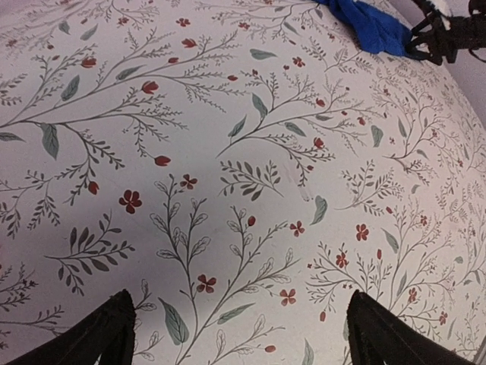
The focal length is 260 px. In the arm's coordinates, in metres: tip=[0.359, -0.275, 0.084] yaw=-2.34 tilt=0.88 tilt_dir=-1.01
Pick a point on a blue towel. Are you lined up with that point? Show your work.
Blue towel: at (380, 32)
Going straight down, the gripper lands at: (210, 297)
Offset right in the image ~ 0.242 m
Offset up in the image ~ 0.351 m
Image right, in the arm's axes = (cos(yaw), sin(yaw)) = (cos(-2.34), sin(-2.34)) = (-0.696, -0.718)
Image up, in the arm's axes = (-sin(yaw), cos(yaw)) = (0.718, -0.696)
Move = offset right * image right + offset up * image up = 0.242 * (-0.696, -0.718) + 0.351 * (0.718, -0.696) = (0.084, -0.418) m
Target = tip + move = (0.359, -0.275) + (0.084, -0.418) = (0.443, -0.693) m
Distance to move = sqrt(0.084**2 + (-0.418)**2) = 0.426 m
Lined up (within 0.02 m)? 0.426 >= 0.02, so no
